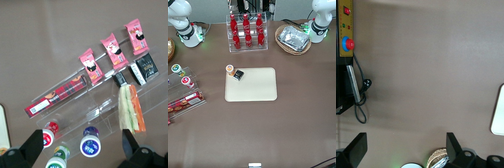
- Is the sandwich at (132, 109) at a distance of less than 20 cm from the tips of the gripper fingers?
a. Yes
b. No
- b
